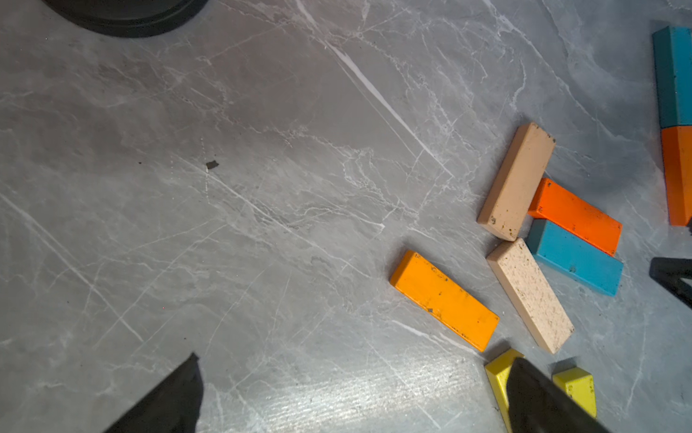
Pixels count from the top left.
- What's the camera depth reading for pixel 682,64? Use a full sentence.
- From the viewpoint of this photo, pixel 682,64 is 28.1 cm away.
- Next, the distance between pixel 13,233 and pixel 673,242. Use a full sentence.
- Going straight from pixel 13,233 to pixel 673,242 covers 52.0 cm.
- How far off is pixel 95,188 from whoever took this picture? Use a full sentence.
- The distance between the camera and pixel 95,188 comes out to 19.3 cm.
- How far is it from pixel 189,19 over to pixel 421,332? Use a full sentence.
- From pixel 189,19 to pixel 421,332 it is 25.9 cm.
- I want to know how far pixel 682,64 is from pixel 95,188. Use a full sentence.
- Measured in 3D, the distance from pixel 682,64 to pixel 95,188 is 49.5 cm.
